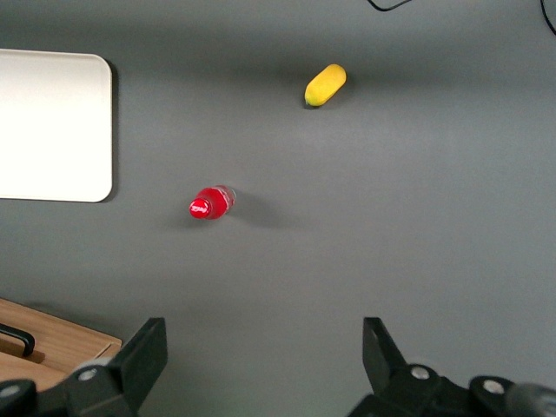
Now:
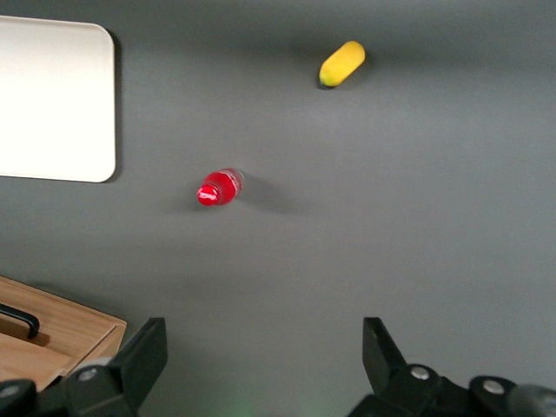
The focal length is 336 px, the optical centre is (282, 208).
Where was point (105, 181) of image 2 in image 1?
[101, 200]
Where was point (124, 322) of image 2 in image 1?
[119, 340]
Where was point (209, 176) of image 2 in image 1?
[201, 192]
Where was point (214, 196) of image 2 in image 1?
[205, 209]
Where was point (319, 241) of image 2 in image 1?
[310, 254]
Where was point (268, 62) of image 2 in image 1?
[256, 85]
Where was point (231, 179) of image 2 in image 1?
[222, 194]
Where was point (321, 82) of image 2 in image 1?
[307, 102]
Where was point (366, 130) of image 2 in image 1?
[351, 146]
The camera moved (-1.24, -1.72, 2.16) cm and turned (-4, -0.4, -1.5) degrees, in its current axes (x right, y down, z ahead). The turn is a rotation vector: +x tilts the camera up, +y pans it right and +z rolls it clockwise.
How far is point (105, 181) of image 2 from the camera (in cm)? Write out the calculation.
Match in image 1: (101, 200)
Lens distortion: small
Corrected for the turn = (101, 200) rotated by (4, 0.4, 1.5) degrees = (104, 172)
Shift in y = 172 − 181 = -9 px, too small to triangulate
Estimated depth ≈ 61.1 cm
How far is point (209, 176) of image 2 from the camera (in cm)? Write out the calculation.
Match in image 1: (201, 192)
Lens distortion: small
Corrected for the turn = (201, 192) rotated by (4, 0.4, 1.5) degrees = (204, 166)
Shift in y = 166 − 176 = -10 px
Pixels from centre = 166 − 208 = -42 px
Depth = (focal length × move down − pixels from centre × move ahead) / shift = (336 × (-1.72) − (-42) × 2.16) / (-10) = (-577.92 − (-90.72)) / (-10) = -487.2 / (-10) = 48.7 cm
